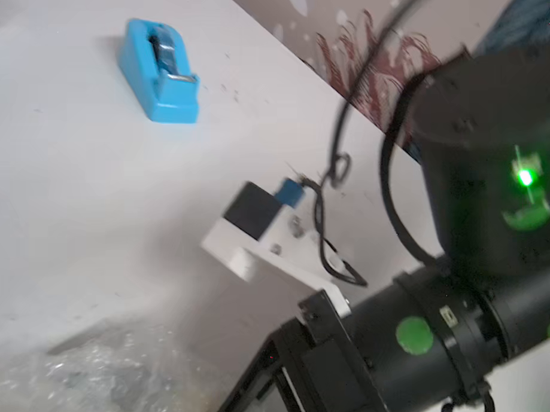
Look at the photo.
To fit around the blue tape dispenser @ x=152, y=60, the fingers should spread 6.1 centimeters.
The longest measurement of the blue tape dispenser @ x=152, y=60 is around 10.8 centimeters.
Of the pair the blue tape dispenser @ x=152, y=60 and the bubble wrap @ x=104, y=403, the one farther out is the blue tape dispenser.
